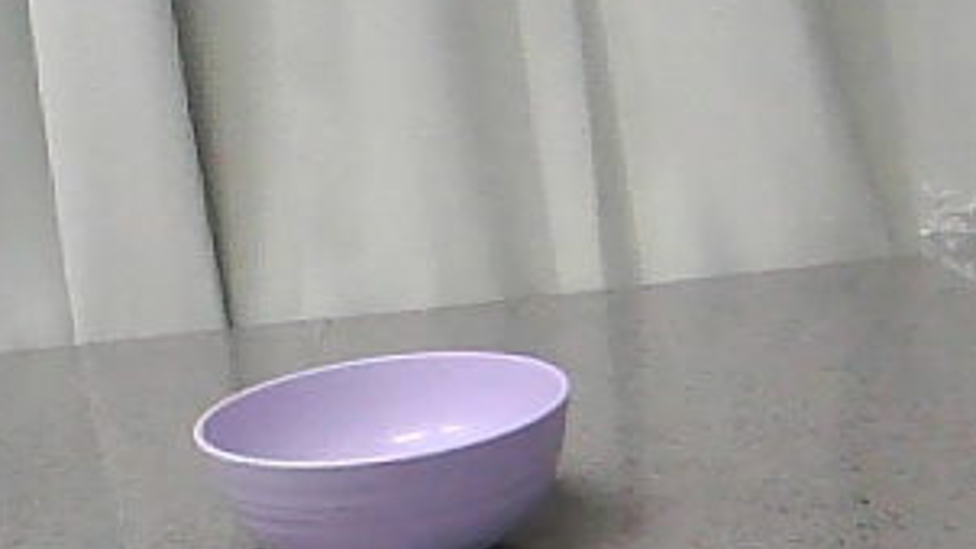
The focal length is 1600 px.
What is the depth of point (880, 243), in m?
1.006
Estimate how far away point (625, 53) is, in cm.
98.6
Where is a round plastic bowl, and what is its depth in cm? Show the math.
Location: (376, 469)
Edges: (214, 466), (554, 466)
Size in pixels = 554 - 214 = 340 px
Physical size ≈ 11.3 cm
Distance = focal length · physical size / size in pixels = 1600 · 11.3 / 340 = 53.2 cm
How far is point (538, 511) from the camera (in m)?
0.615
